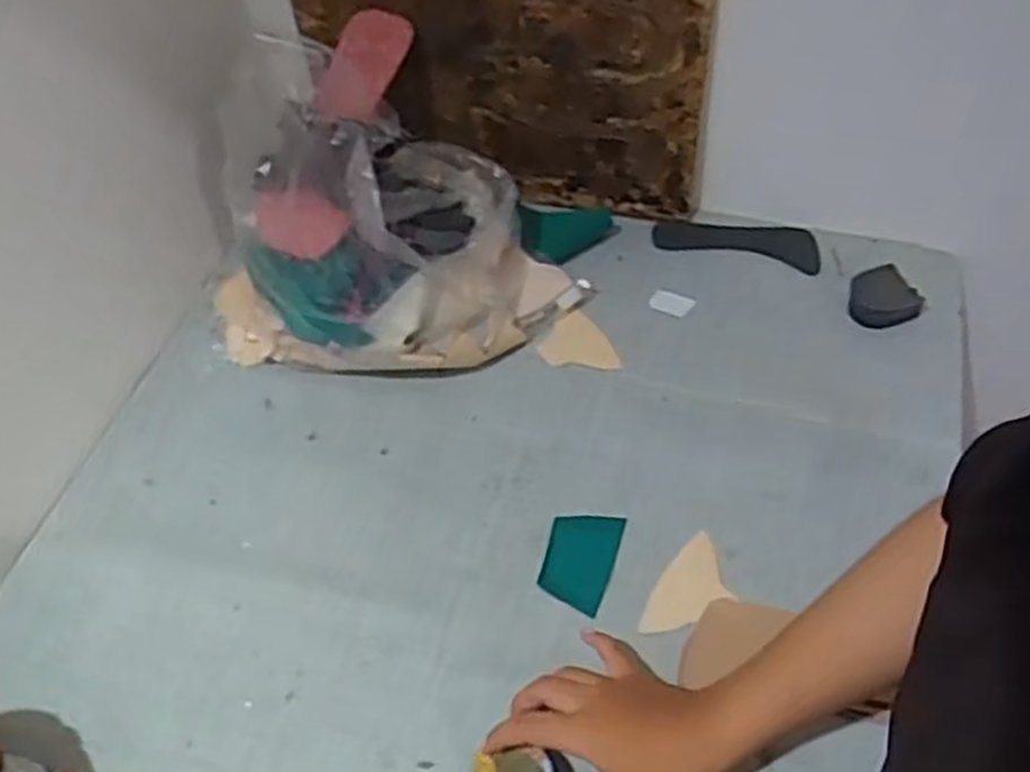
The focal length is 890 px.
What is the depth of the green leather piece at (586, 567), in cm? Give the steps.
Edges: (616, 517), (588, 618)
True span: about 7.9 cm
Apparent span = sqrt((616 - 588)^2 + (618 - 517)^2) = 105 px
Distance = focal length * true span / apparent span = 890 * 7.9 / 105 = 67.0 cm
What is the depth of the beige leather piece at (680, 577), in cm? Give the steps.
Edges: (638, 626), (720, 566)
True span: about 7.4 cm
Apparent span = sqrt((720 - 638)^2 + (626 - 566)^2) = 102 px
Distance = focal length * true span / apparent span = 890 * 7.4 / 102 = 64.6 cm
